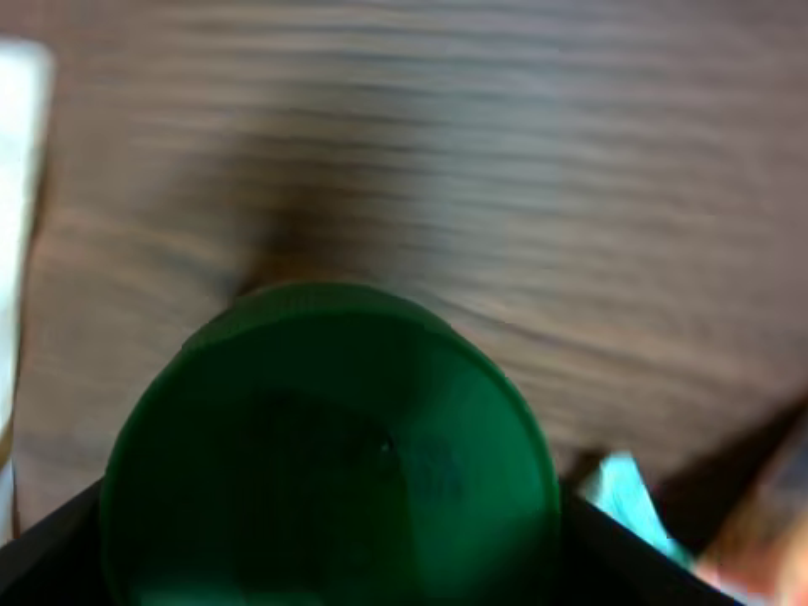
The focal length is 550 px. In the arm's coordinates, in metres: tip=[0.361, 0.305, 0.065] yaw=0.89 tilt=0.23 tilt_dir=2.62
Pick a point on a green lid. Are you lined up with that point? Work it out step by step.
Green lid: at (330, 477)
Spot straight below the gripper: (337, 501)
Gap right in the image ~ 0.000 m
Gap up in the image ~ 0.017 m
Image right, in the arm's axes = (cos(yaw), sin(yaw)) = (cos(0.89), sin(0.89)) = (0.629, 0.777)
Image up, in the arm's axes = (-sin(yaw), cos(yaw)) = (-0.777, 0.629)
Move = gap right * image right + gap up * image up = 0.000 * (0.629, 0.777) + 0.017 * (-0.777, 0.629) = (-0.013, 0.011) m
Goal = tip + move = (0.361, 0.305) + (-0.013, 0.011) = (0.348, 0.316) m
Distance to move = sqrt((-0.013)**2 + 0.011**2) = 0.017 m
Lined up (within 0.02 m)? 0.017 < 0.02, so yes
